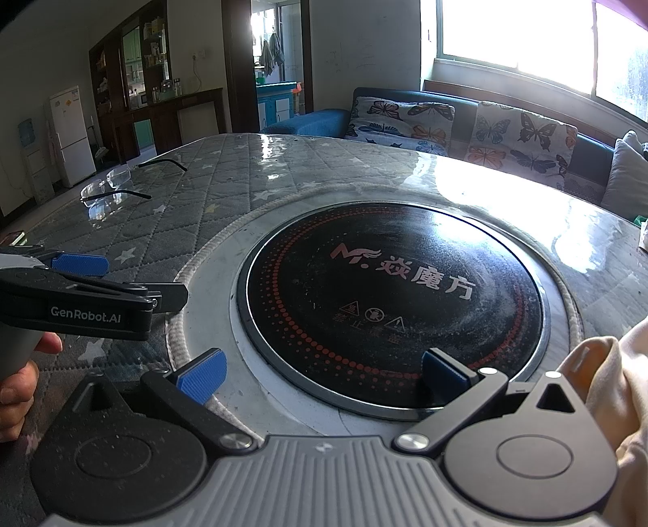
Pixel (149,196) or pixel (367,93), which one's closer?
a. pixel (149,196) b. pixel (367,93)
a
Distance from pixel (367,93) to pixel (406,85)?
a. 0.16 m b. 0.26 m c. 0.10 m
b
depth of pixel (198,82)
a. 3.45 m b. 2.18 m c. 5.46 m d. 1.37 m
b
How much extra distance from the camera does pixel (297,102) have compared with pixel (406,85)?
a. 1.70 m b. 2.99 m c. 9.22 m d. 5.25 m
a
